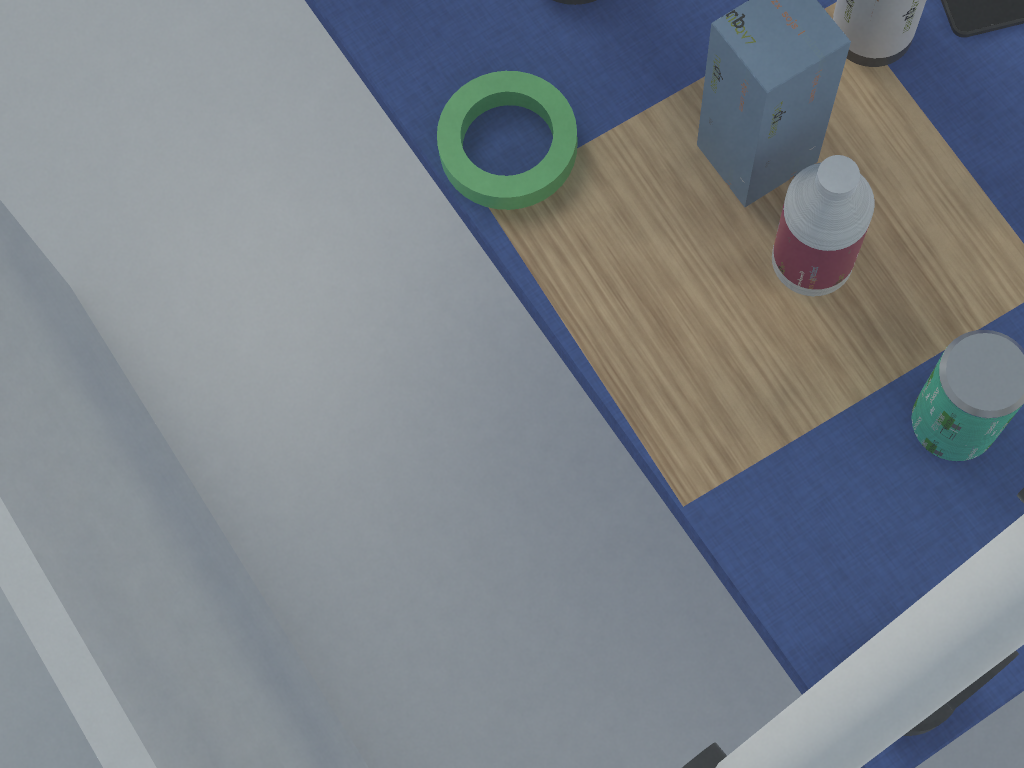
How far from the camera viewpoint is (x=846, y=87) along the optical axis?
1.41m

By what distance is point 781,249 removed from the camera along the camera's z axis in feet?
4.32

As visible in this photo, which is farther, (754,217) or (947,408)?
(754,217)

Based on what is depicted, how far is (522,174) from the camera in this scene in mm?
1375

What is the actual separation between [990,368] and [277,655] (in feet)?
2.93

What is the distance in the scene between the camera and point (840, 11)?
54.32 inches

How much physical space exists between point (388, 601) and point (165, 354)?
456 millimetres

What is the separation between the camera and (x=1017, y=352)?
47.46 inches

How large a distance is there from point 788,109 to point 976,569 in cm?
58.2

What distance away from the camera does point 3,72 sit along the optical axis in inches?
95.36

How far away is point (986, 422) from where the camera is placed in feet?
3.96

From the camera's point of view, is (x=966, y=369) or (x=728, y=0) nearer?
(x=966, y=369)

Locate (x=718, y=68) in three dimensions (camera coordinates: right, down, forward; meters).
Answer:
(0.152, -0.233, 1.254)

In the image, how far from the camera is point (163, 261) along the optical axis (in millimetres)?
2318

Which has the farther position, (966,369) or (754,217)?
(754,217)

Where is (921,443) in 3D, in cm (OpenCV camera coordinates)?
(31.5, 4.6, 130.8)

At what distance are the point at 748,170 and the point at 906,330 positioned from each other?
0.18 m
